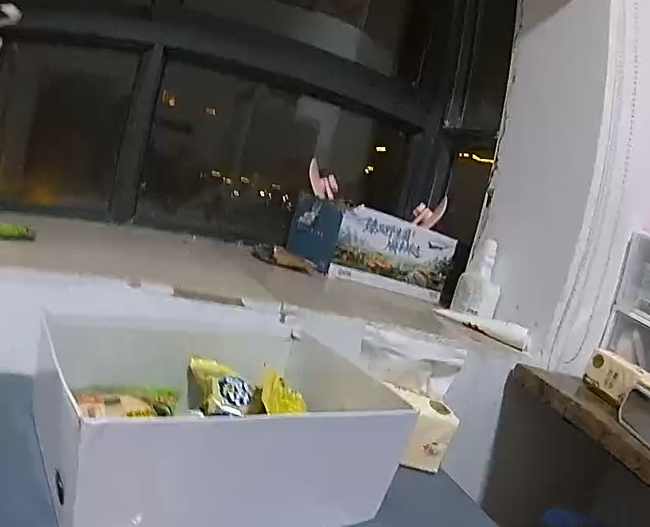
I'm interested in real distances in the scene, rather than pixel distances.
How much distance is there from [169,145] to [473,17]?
916 millimetres

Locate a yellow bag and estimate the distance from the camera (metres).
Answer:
[282,394], 0.429 metres

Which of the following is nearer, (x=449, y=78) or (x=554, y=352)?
(x=554, y=352)

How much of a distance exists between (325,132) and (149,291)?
2.552 feet

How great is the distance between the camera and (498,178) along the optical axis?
105.4 cm

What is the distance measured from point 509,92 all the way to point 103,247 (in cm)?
93.7

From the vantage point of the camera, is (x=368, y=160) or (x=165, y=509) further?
(x=368, y=160)

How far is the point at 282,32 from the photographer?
3.639 feet

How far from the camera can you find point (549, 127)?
943 millimetres

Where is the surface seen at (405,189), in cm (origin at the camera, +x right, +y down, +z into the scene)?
(21.9, -20.4, 130.7)

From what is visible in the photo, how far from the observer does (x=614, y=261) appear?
0.887 meters

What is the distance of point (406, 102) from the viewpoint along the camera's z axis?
4.038 feet

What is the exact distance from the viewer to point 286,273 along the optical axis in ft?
2.880

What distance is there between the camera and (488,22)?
120.2 cm

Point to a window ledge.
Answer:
[134,252]

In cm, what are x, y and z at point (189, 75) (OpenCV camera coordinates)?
(-27.4, -44.2, 103.1)

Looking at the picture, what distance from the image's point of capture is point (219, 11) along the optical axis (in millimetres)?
1031

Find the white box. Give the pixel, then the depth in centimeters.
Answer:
(237,474), 29.7 centimeters

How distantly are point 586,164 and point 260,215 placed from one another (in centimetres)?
73.7

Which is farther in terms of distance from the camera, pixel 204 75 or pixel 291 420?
pixel 204 75
